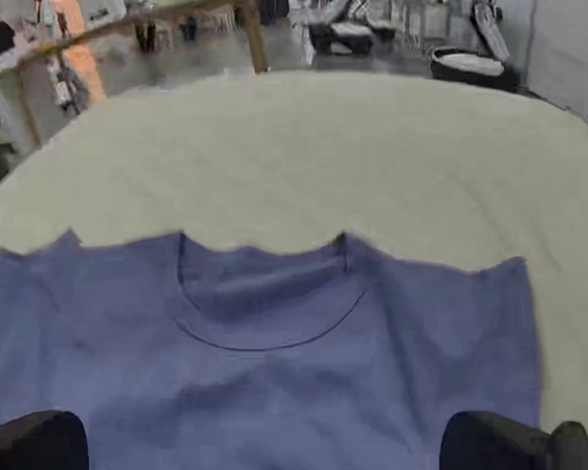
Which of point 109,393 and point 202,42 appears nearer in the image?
point 109,393

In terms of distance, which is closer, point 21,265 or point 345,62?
point 21,265

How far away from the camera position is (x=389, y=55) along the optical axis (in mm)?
3195

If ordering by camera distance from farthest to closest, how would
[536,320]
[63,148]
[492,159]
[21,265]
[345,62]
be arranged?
[345,62]
[63,148]
[492,159]
[21,265]
[536,320]

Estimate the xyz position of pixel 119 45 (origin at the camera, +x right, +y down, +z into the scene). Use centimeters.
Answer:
(-341.5, -398.3, 500.4)

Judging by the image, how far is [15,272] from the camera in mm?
261

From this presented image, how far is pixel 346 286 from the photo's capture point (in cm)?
24.2

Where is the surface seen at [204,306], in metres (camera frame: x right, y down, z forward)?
(-0.069, 0.055, 0.230)

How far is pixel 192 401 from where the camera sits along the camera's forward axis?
0.174 m

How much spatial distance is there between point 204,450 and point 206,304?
0.111 m

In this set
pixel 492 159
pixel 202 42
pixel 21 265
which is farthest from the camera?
pixel 202 42

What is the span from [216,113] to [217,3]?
44.62 inches

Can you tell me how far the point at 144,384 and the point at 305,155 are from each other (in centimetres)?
33.6

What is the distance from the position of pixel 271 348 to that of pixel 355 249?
11.5 cm

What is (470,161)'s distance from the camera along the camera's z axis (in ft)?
1.322

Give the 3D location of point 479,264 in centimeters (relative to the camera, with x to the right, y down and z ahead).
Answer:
(17.0, 2.4, 25.7)

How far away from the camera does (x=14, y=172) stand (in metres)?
0.519

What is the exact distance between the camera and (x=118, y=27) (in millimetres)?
1237

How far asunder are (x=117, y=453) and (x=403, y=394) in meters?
0.190

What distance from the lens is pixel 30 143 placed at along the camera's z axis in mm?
1619

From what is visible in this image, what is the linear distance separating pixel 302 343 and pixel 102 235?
257mm

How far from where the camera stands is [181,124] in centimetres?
54.7
